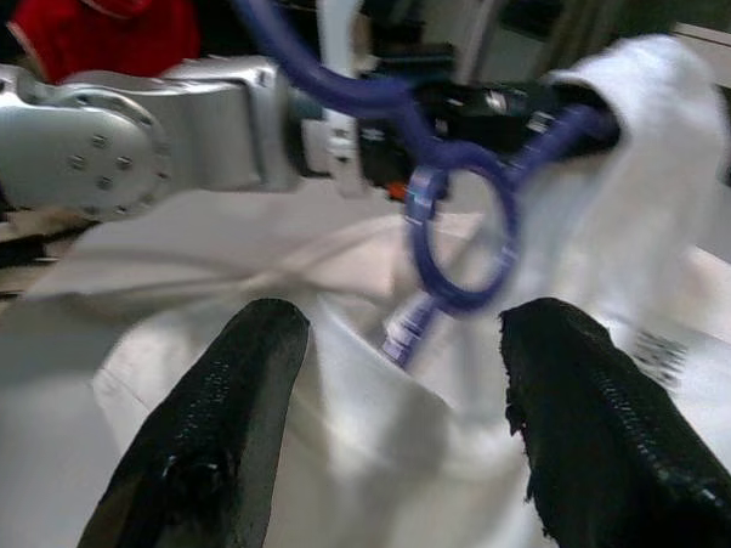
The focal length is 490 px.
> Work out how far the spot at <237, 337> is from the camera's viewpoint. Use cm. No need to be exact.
Approx. 8 cm.
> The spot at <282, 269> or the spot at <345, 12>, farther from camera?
The spot at <282, 269>.
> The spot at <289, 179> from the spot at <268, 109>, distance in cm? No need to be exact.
Approx. 3 cm.
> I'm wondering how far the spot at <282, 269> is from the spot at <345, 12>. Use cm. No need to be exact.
Approx. 21 cm.
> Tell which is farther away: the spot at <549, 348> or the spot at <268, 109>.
The spot at <268, 109>.
